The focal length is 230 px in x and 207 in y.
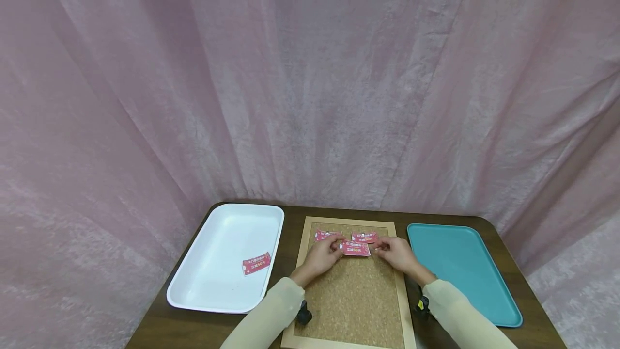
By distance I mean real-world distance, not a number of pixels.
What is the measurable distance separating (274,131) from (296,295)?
0.45m

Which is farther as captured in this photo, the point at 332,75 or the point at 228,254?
the point at 228,254

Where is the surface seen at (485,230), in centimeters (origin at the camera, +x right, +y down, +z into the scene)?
(56.1, 20.7, 76.0)

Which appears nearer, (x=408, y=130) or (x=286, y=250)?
(x=408, y=130)

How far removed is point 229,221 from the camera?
0.77 m

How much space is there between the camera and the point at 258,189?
844 millimetres

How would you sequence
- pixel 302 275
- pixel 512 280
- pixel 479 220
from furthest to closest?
pixel 479 220 > pixel 512 280 > pixel 302 275

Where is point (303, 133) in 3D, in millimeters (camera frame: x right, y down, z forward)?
(-26, -118, 632)

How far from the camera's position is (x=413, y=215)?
84.3cm

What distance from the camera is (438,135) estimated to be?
59.6cm

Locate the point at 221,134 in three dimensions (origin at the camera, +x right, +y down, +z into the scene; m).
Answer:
(-0.262, -0.123, 0.668)

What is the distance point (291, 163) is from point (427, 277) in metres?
0.48

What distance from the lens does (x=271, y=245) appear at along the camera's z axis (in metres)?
0.77

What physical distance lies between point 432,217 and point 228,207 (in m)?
0.73

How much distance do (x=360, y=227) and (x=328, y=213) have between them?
0.446 feet

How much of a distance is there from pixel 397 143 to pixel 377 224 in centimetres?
33.2

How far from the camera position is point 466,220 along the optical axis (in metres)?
0.82

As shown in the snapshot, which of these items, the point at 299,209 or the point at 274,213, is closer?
the point at 274,213

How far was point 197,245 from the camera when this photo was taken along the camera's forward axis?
2.249 ft

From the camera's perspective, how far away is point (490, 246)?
700mm

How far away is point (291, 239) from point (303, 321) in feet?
1.03

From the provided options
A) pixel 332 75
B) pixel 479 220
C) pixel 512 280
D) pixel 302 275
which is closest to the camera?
pixel 332 75

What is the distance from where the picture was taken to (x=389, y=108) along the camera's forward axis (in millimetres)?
546
